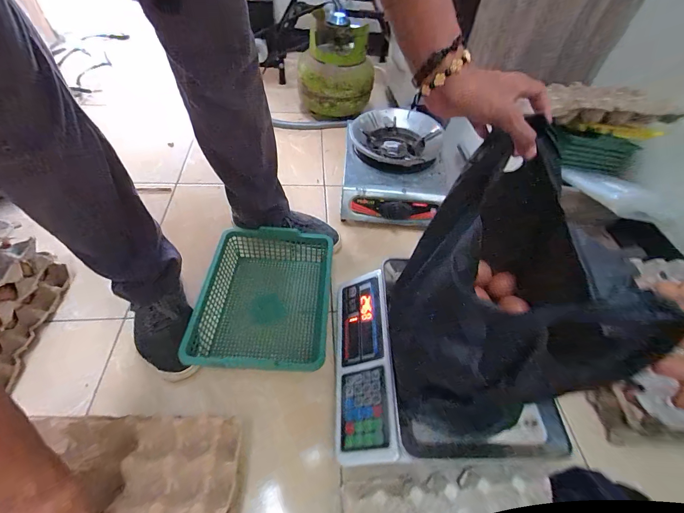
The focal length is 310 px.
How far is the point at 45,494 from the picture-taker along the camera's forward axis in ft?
0.934

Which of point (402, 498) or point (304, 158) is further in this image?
point (304, 158)

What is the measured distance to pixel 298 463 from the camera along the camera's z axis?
494 millimetres

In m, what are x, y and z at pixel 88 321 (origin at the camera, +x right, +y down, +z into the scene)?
(-0.491, 0.126, 0.619)

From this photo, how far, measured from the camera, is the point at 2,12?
0.959ft

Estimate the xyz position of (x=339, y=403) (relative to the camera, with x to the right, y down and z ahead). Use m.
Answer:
(-0.005, 0.245, 0.528)

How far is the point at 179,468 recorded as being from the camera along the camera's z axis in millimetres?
411

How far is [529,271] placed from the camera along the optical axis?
429mm

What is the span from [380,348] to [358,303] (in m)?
0.111

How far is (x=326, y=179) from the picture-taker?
93.8 cm

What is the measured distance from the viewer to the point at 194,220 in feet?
2.934

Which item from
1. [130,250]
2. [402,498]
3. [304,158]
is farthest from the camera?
[304,158]

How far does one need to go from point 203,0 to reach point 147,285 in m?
0.421

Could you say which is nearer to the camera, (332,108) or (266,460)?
(266,460)

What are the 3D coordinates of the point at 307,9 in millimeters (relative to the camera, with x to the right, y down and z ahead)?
(-113, -808, 1019)

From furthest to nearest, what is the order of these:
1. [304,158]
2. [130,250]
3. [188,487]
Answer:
[304,158] > [130,250] > [188,487]

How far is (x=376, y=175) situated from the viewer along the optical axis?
2.613ft

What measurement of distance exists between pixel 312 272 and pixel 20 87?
510 millimetres

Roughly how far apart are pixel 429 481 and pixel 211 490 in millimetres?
305

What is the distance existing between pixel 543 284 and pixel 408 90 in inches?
28.54

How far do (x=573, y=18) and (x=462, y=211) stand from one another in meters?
0.773

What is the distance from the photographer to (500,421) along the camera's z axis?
0.453m

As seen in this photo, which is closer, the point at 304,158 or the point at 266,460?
the point at 266,460
